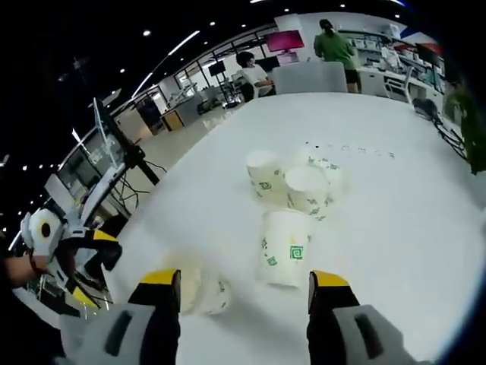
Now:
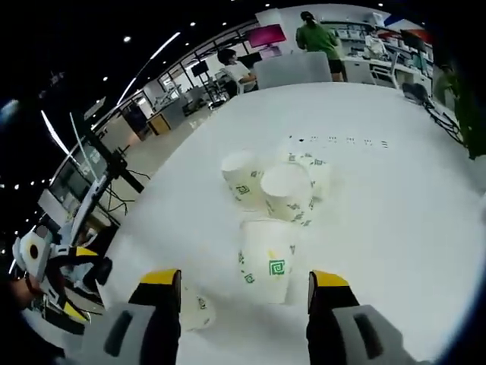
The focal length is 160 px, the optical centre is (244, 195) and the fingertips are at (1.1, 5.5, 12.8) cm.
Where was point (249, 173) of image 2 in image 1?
[272, 171]
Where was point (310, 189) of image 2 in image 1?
[326, 189]
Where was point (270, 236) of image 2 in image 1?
[292, 224]
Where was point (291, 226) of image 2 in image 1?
[308, 218]
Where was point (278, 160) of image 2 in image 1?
[297, 162]
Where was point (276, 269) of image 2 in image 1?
[295, 254]
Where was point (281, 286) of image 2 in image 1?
[299, 269]
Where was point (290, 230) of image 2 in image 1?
[308, 222]
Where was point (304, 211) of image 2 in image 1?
[320, 207]
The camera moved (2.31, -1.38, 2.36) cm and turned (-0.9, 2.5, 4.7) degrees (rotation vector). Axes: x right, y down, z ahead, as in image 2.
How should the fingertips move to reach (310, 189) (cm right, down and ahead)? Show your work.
In image 1: (326, 189)
Lens distortion: too large to triangulate
Estimated depth ≈ 15.9 cm
Right of the camera ≈ 7.0 cm
Down from the camera ≈ -0.6 cm
Offset = (right, down, depth) - fingertips = (7.0, -0.6, 15.9) - (1.1, 5.5, 12.8) = (5.9, -6.1, 3.1) cm
Between the fingers? no
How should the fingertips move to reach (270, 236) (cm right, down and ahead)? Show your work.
In image 1: (292, 224)
Lens distortion: small
With the camera's turn undone = (292, 224) rotated by (0.9, -2.5, -4.7) degrees = (286, 217)
Parallax in y = 217 - 236 = -19 px
Pixels from centre = 217 - 195 = 22 px
Depth = (focal length × move down - pixels from centre × move ahead) / parallax = (160 × (-1.38) - 22 × 2.36) / (-19) = (-220.8 - 51.92) / (-19) = -272.72 / (-19) = 14.4 cm
Right of the camera ≈ 2.5 cm
Down from the camera ≈ 3.8 cm
Offset = (right, down, depth) - fingertips = (2.5, 3.8, 14.4) - (1.1, 5.5, 12.8) = (1.4, -1.7, 1.6) cm
Between the fingers? no
